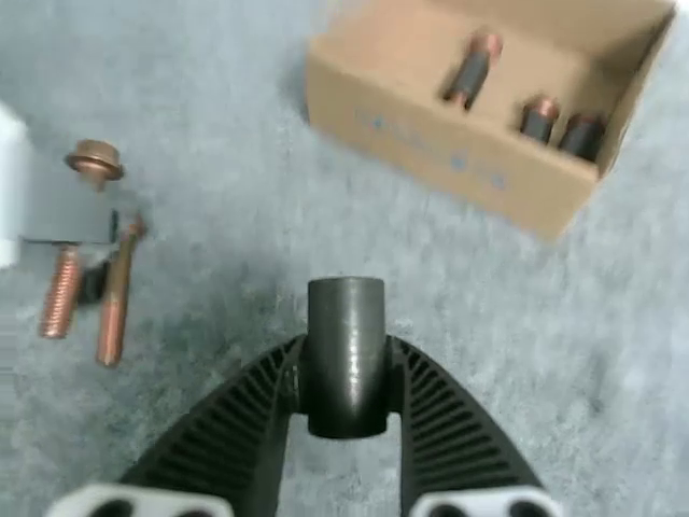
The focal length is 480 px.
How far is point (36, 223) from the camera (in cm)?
12.8
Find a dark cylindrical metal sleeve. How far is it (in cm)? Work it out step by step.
Location: (346, 323)
Endpoints: (346, 277), (346, 438)
Size in pixels = 438 - 277 = 161 px
Actual size ≈ 3.6 cm
Depth = focal length * actual size / size in pixels = 480 * 3.6 / 161 = 10.7 cm
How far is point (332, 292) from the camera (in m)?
0.11
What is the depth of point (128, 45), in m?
0.31
